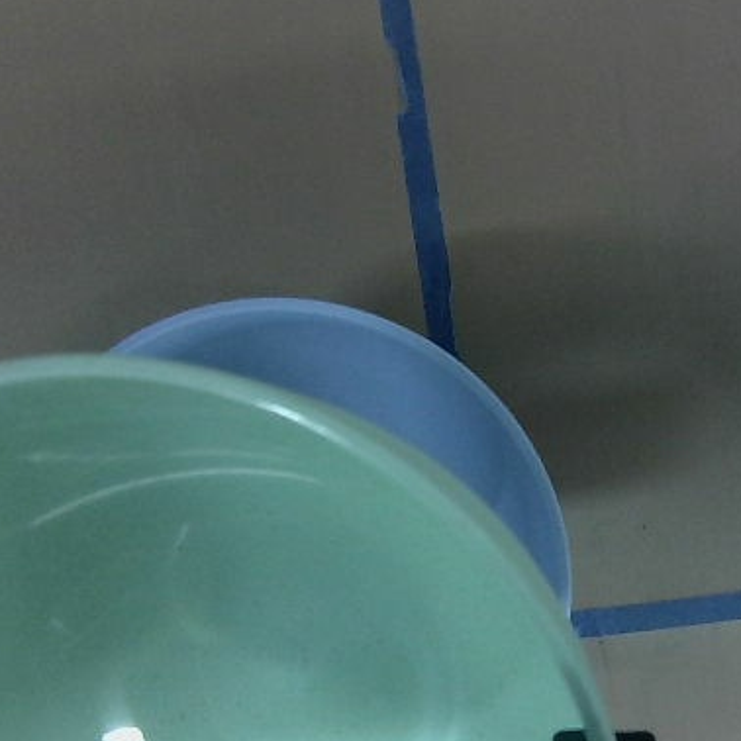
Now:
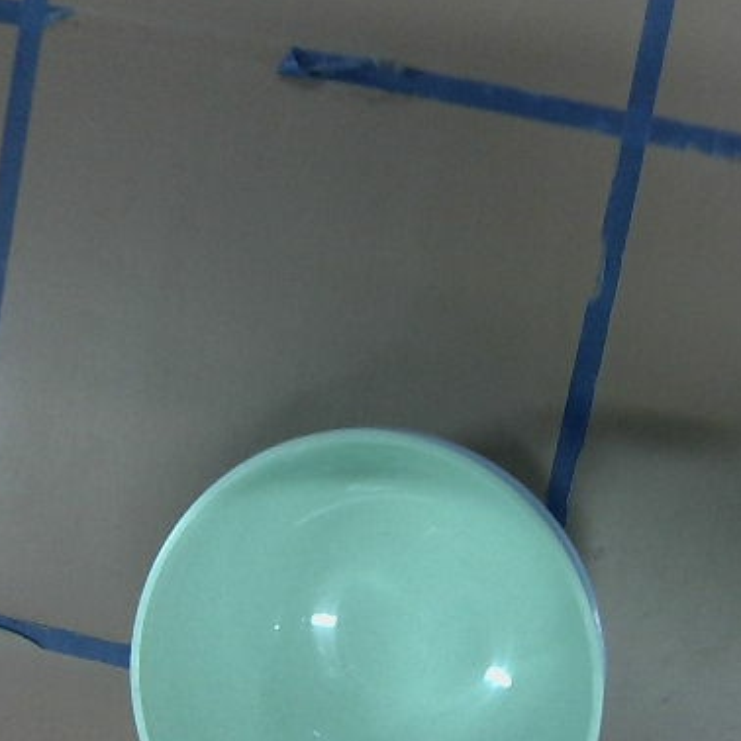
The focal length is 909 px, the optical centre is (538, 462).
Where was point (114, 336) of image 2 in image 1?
out of view
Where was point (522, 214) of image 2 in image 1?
[287, 46]
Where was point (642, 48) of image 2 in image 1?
out of view
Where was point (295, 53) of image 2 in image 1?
out of view
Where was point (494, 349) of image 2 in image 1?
[315, 210]
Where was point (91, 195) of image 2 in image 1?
out of view
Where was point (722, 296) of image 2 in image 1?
[543, 58]
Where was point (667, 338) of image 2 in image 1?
[500, 127]
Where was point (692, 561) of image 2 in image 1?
[619, 365]
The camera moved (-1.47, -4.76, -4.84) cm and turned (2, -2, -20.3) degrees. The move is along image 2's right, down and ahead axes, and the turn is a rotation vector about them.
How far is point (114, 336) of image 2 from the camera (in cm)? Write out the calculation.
Same point in image 1: out of view, so can't triangulate
Depth ≈ 36.3 cm
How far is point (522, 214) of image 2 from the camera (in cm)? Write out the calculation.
Same point in image 1: (287, 46)
Lens distortion: small
Corrected for the turn = (287, 46) rotated by (-2, 2, 20.3) degrees = (474, 32)
Shift in y = 32 − 214 = -182 px
Pixels from centre = 32 − 462 = -430 px
Depth = (focal length × move down − pixels from centre × move ahead) / shift = (909 × (-4.76) − (-430) × (-4.84)) / (-182) = (-4326.84 − 2081.2) / (-182) = -6408.04 / (-182) = 35.2 cm
